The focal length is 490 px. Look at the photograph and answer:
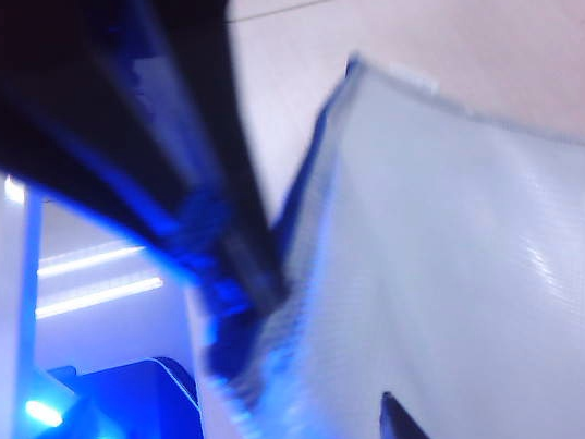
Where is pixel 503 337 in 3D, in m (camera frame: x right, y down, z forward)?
(0.123, 0.068, 0.293)

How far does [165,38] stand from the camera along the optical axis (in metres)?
0.093

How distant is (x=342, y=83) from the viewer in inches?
15.83

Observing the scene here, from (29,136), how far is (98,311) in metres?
1.035

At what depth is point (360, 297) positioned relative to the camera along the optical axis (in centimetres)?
30.0

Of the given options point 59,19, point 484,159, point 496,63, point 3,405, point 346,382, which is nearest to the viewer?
point 59,19

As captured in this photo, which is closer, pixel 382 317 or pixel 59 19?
pixel 59 19

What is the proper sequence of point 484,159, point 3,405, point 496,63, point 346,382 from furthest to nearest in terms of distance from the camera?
point 496,63 > point 484,159 > point 3,405 > point 346,382

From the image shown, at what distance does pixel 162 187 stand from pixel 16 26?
1.41 inches

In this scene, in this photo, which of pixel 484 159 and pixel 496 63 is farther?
pixel 496 63

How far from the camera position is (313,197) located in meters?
0.341

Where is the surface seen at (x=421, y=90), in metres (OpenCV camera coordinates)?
(0.102, -0.102, 0.394)

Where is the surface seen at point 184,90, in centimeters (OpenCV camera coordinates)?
(-2.0, -2.4, 9.2)

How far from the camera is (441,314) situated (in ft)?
0.986

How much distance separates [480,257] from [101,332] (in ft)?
2.982

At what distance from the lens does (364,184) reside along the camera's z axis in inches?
13.72

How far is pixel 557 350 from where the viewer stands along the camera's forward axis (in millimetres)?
288

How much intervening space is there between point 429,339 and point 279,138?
0.184 meters

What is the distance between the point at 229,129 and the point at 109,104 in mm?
22

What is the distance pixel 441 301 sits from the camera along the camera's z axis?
304mm

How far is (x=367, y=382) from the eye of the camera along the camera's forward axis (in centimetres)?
27.3

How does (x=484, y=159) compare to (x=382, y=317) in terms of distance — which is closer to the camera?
(x=382, y=317)

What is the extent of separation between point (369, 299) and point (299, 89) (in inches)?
7.55
